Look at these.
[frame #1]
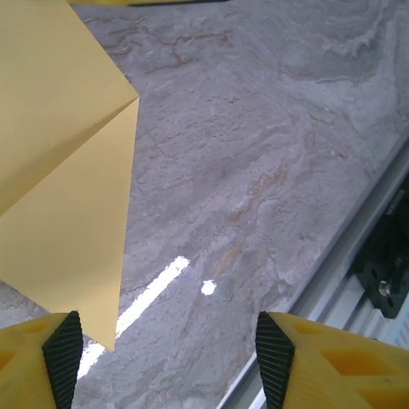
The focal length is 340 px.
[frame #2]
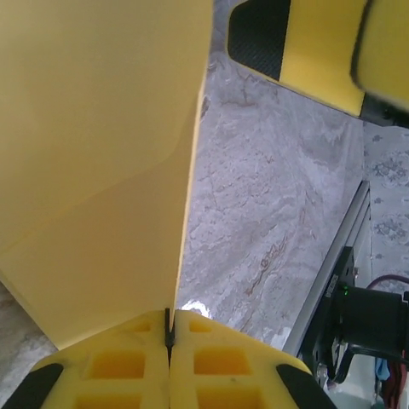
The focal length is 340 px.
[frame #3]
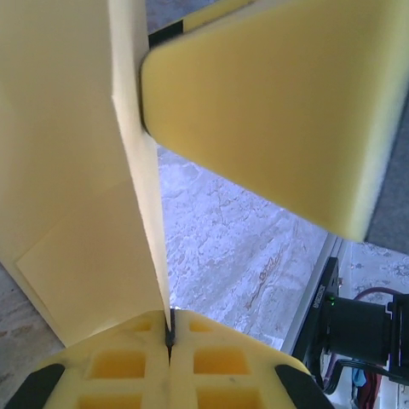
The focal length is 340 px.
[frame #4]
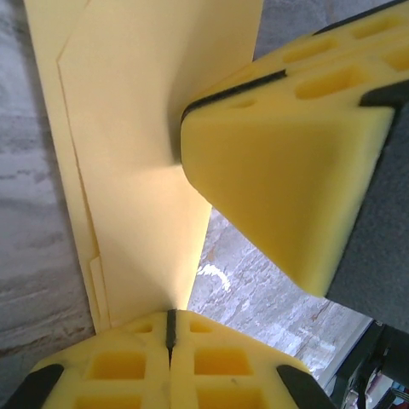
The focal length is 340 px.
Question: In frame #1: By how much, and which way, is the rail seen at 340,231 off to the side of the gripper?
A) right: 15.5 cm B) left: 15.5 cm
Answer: A) right: 15.5 cm

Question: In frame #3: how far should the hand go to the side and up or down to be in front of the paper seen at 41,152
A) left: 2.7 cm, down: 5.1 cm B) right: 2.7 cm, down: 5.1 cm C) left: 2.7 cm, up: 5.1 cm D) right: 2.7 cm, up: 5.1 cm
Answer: C) left: 2.7 cm, up: 5.1 cm

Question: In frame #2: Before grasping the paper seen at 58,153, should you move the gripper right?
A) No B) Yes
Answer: A) No

